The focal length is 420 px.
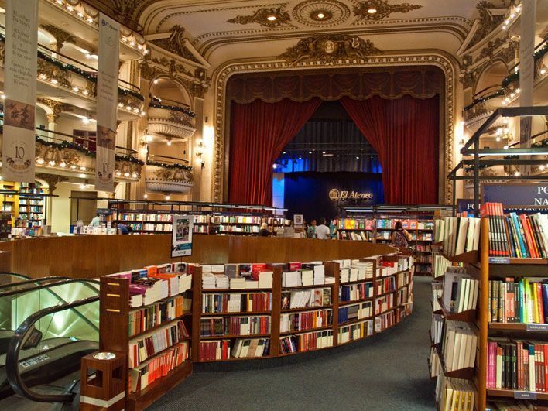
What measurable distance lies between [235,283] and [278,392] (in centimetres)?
121

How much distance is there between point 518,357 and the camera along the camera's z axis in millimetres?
2718

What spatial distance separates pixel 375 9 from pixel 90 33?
9.42 metres

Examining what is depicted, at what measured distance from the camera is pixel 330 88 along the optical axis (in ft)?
55.6

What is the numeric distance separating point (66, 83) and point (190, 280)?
30.6ft

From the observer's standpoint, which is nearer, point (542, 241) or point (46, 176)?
point (542, 241)

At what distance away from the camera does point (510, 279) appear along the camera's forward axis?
2759 millimetres

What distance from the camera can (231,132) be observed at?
59.8 ft

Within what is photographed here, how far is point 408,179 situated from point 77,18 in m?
12.6

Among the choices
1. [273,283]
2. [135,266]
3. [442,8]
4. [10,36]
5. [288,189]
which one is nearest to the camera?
[273,283]

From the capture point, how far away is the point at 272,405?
3.77 metres

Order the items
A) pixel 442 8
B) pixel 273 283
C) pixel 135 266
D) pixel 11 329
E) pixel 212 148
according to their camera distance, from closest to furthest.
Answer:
pixel 11 329 < pixel 273 283 < pixel 135 266 < pixel 442 8 < pixel 212 148

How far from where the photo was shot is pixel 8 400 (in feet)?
9.46

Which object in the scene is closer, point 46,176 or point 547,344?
point 547,344

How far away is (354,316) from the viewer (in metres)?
5.54

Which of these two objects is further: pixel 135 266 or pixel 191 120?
pixel 191 120

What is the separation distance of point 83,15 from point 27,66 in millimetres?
6242

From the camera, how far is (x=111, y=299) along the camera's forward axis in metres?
3.46

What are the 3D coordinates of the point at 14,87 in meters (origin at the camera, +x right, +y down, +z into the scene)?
(-4.17, -1.89, 6.74)

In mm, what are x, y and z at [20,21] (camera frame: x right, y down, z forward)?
(-4062, -2951, 6727)

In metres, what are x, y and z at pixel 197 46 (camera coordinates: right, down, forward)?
(-3.10, -6.45, 17.21)

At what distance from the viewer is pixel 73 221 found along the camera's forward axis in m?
17.5

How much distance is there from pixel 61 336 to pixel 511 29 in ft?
41.9
